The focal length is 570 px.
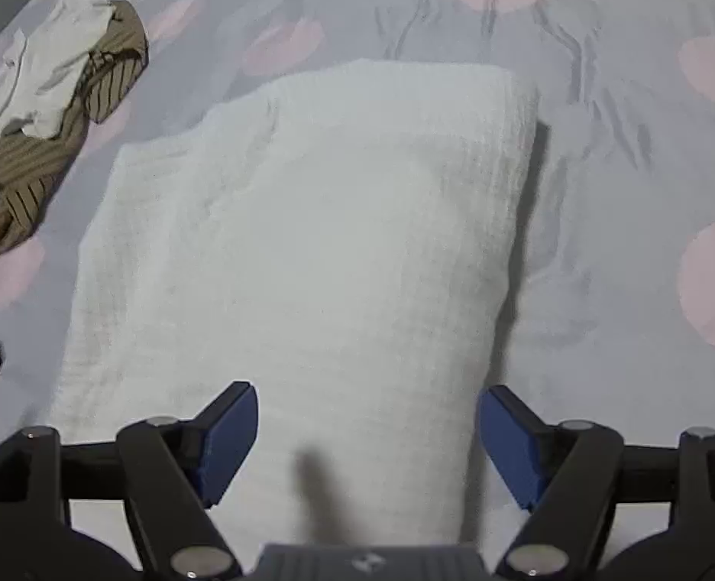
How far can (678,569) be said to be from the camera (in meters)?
0.051

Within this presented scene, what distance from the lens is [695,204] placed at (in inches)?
9.62

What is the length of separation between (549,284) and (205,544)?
223 millimetres

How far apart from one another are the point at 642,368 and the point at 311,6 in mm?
379

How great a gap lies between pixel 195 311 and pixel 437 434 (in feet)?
0.413

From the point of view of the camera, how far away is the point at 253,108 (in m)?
0.314

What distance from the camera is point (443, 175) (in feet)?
0.775

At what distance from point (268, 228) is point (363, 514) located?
0.134 metres

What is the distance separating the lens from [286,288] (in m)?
0.239

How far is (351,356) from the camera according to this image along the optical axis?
8.45 inches

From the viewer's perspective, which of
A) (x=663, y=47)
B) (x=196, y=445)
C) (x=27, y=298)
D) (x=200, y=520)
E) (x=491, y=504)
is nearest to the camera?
(x=200, y=520)

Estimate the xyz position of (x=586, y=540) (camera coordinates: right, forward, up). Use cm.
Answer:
(2.8, 6.1, -3.1)

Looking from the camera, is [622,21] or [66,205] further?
[66,205]

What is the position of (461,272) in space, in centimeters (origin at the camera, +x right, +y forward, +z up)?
(4.0, 21.7, 0.7)

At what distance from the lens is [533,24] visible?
339mm

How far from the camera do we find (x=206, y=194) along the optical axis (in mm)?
290

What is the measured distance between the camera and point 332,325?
0.223 m

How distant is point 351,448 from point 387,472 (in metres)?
0.016

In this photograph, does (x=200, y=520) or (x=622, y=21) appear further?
(x=622, y=21)

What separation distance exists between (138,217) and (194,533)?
0.880 feet

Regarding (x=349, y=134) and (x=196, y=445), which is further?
(x=349, y=134)

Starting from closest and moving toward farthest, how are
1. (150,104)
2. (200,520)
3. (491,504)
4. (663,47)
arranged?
(200,520)
(491,504)
(663,47)
(150,104)

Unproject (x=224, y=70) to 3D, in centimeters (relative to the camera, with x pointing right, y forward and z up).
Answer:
(-10.9, 42.7, 17.6)
